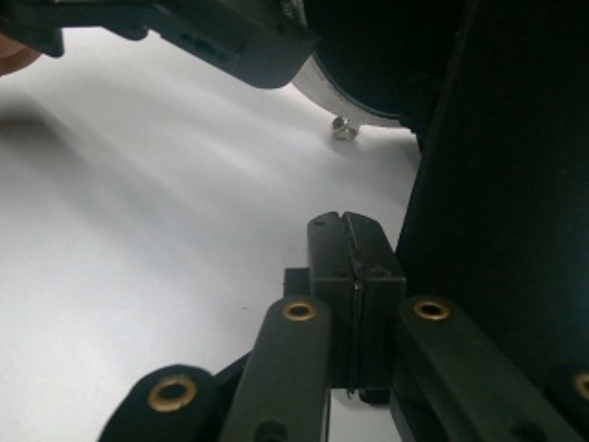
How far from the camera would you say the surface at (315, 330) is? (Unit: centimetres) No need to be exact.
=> About 6 centimetres from the camera.
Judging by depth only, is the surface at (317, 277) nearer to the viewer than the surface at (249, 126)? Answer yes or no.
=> Yes
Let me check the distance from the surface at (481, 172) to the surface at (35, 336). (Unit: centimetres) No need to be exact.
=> 14 centimetres or so.
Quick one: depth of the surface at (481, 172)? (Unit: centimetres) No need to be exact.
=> Close to 9 centimetres.
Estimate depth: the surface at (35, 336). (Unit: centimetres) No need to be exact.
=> Roughly 13 centimetres from the viewpoint.
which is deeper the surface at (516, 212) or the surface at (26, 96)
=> The farther one is the surface at (26, 96).
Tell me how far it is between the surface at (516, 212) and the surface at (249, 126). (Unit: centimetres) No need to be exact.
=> Around 13 centimetres, point to point.
